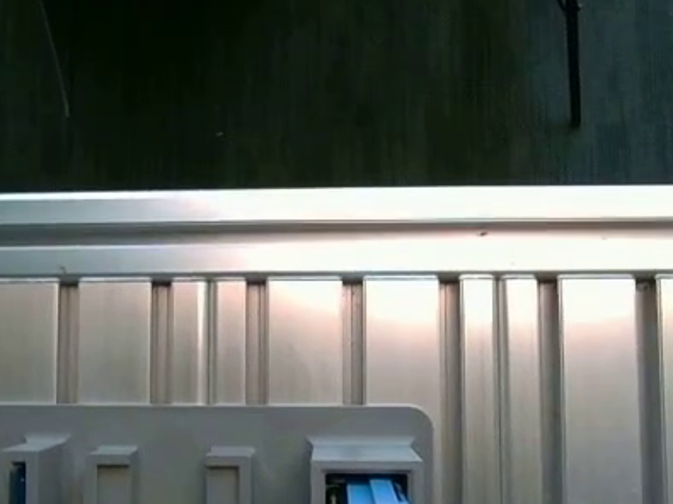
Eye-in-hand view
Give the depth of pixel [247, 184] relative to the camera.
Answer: Around 113.3 cm.
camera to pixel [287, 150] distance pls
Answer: Around 114.0 cm.
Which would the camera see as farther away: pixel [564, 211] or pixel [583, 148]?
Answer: Pixel [583, 148].
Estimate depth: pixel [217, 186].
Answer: Around 113.4 cm.
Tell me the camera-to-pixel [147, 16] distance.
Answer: Around 117.6 cm.
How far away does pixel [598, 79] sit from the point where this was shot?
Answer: Around 116.6 cm.
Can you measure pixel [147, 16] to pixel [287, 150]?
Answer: Around 34.2 cm.
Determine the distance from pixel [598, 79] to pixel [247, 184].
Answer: Around 61.1 cm.
